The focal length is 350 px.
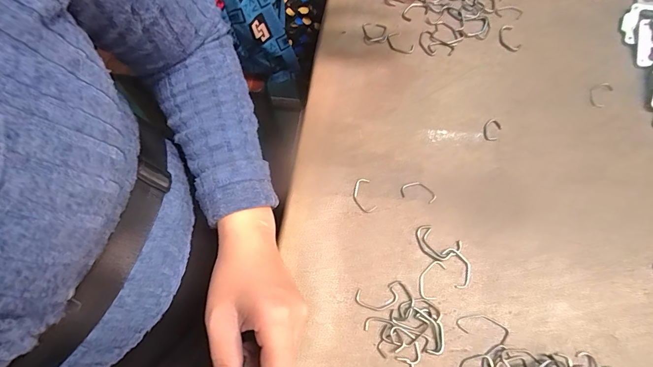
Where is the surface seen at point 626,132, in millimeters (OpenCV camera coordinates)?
(287, -49, 337)

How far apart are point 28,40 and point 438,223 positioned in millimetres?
290

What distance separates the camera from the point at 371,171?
0.330 m

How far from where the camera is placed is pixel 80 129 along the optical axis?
0.535ft

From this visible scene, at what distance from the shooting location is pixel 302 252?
304mm

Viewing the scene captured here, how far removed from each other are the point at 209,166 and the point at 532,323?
11.20 inches

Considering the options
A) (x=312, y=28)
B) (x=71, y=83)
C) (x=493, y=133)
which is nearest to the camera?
(x=71, y=83)

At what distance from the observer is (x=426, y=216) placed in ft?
1.024

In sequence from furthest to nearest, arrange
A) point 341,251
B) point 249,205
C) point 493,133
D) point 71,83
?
1. point 493,133
2. point 341,251
3. point 249,205
4. point 71,83

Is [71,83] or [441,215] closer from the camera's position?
[71,83]

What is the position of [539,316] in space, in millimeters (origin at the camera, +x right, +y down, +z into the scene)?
(171, 107, 283)

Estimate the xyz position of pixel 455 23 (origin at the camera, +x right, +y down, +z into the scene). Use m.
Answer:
(0.141, -0.175, 0.387)

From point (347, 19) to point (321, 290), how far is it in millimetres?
285

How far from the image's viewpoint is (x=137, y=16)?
0.219 m

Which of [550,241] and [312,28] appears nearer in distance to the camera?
[550,241]

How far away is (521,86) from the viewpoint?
0.358 meters

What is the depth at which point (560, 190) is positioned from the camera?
1.056 ft

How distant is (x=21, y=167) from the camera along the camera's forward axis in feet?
0.468

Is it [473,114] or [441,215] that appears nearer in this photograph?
[441,215]

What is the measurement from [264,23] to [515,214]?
1.261 ft

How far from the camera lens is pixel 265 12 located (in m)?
0.467

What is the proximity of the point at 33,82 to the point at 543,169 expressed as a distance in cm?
37.2

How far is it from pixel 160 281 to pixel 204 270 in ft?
0.162
